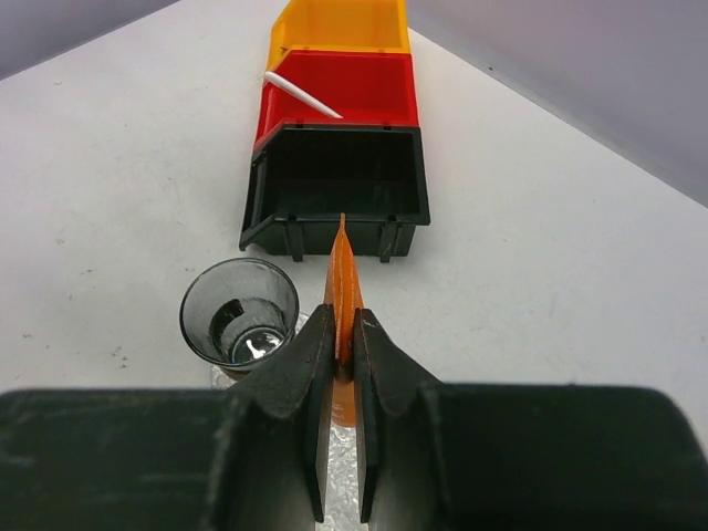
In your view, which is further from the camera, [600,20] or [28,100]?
[28,100]

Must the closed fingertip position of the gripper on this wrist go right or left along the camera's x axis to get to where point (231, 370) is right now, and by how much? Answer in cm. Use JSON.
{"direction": "left", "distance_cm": 7.8}

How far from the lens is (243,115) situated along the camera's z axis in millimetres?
556

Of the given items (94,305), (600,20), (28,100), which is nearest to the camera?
(94,305)

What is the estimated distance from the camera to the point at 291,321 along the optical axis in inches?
12.06

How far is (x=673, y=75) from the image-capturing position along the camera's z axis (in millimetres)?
483

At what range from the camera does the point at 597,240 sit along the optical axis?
481 millimetres

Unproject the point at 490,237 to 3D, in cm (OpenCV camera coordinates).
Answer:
(15.2, -2.9, 47.7)

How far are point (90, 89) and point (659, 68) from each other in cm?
70.1

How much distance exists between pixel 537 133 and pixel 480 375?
0.338 m

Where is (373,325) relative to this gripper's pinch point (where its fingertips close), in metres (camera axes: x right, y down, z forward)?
(0.009, -0.001, -0.026)

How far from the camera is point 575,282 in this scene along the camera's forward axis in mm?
453

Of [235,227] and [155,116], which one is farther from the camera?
[155,116]

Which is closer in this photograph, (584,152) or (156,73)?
(584,152)

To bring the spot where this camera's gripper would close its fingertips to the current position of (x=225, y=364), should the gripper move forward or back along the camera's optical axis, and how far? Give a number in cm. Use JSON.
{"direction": "forward", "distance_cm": 13.4}

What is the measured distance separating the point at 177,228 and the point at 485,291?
331mm

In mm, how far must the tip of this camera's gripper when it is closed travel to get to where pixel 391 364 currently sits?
58

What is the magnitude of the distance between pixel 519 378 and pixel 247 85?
492 mm

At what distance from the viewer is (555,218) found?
0.494 metres

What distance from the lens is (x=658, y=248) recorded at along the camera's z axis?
479mm

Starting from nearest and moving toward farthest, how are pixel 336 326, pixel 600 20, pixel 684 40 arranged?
1. pixel 336 326
2. pixel 684 40
3. pixel 600 20

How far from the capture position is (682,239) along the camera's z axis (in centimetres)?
48.5

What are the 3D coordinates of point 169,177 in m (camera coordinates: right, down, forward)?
(-0.211, -0.100, 0.502)

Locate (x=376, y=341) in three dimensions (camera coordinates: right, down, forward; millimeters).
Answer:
(6, 19, 108)

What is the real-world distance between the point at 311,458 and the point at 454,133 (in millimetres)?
545

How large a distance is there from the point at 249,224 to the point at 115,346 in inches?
6.66

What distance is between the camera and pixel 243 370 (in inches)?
11.60
